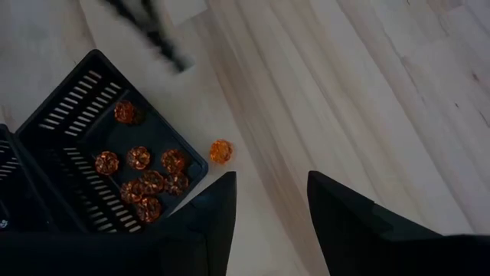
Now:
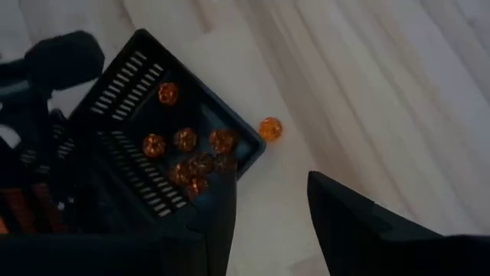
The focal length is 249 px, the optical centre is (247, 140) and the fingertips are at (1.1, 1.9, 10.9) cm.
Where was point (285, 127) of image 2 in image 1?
[234, 149]
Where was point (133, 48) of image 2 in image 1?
[86, 68]
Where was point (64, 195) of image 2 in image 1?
[5, 212]
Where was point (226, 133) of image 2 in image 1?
[178, 154]
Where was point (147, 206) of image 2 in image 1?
[91, 225]
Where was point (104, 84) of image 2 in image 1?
[55, 101]
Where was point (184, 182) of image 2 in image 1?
[135, 201]
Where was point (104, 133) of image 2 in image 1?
[55, 149]
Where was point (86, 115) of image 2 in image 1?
[36, 130]
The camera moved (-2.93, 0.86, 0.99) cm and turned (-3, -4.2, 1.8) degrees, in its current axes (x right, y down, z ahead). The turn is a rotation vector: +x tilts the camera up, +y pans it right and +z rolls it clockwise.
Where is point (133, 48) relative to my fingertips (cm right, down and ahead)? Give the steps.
In image 1: (86, 68)
Lens distortion: small
Without the rotation = (86, 68) rotated by (3, 4.2, -1.8) degrees = (106, 62)
Shift in x = 106 - 133 = -27 px
Pixels from centre = 106 - 247 = -141 px
Depth = (focal length * move right - pixels from centre * move ahead) / shift = (249 * (-2.93) - (-141) * 0.99) / (-27) = (-729.57 - (-139.59)) / (-27) = -589.98 / (-27) = 21.9 cm
Right of the camera = (x - centre x) * depth / focal length = (133 - 247) * 21.9 / 249 = -10.0 cm
Down from the camera = (y - centre y) * depth / focal length = (48 - 140) * 21.9 / 249 = -8.1 cm
Offset = (right, down, depth) - fingertips = (-10.0, -8.1, 21.9) - (1.1, 1.9, 10.9) = (-11.1, -10.0, 11.0) cm
Between the fingers? no
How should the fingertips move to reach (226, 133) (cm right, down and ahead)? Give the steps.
In image 1: (178, 154)
Lens distortion: small
Without the rotation = (178, 154) rotated by (3, 4.2, -1.8) degrees = (198, 143)
Shift in x = 198 - 226 = -28 px
Pixels from centre = 198 - 247 = -49 px
Depth = (focal length * move right - pixels from centre * move ahead) / shift = (249 * (-2.93) - (-49) * 0.99) / (-28) = (-729.57 - (-48.51)) / (-28) = -681.06 / (-28) = 24.3 cm
Right of the camera = (x - centre x) * depth / focal length = (226 - 247) * 24.3 / 249 = -2.0 cm
Down from the camera = (y - centre y) * depth / focal length = (133 - 140) * 24.3 / 249 = -0.7 cm
Offset = (right, down, depth) - fingertips = (-2.0, -0.7, 24.3) - (1.1, 1.9, 10.9) = (-3.1, -2.6, 13.4) cm
Between the fingers? no
